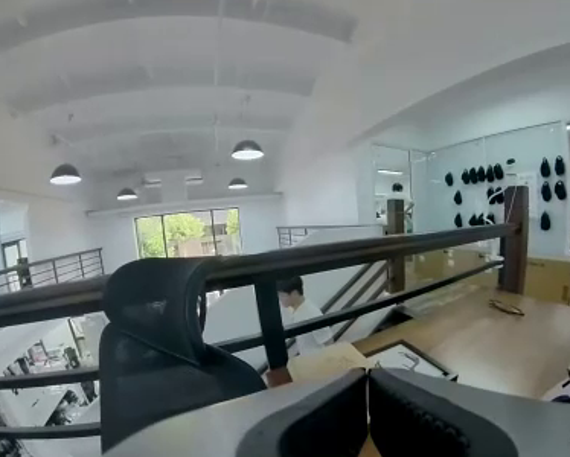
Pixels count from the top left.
Looking at the spot at x=438, y=145 and the spot at x=255, y=185, the one further back is the spot at x=255, y=185.
The spot at x=456, y=373 sits 0.33 metres from the camera.
Between the spot at x=352, y=104 and the spot at x=246, y=142, the one more in the foreground is the spot at x=352, y=104.
The estimated distance from the spot at x=438, y=145 to the spot at x=456, y=373 is 4.37 metres.
